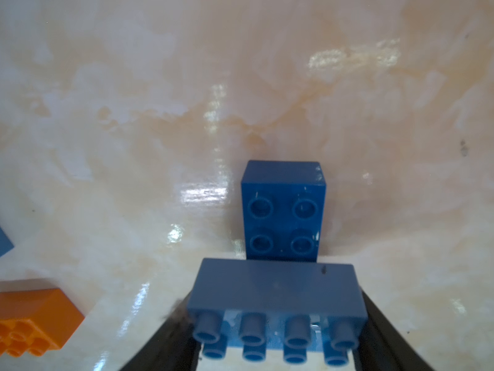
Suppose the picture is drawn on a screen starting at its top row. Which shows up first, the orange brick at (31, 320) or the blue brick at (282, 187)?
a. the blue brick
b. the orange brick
a
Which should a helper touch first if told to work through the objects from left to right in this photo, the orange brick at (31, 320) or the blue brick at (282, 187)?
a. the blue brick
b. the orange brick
b
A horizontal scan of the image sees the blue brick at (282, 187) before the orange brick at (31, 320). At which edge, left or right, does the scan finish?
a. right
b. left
b
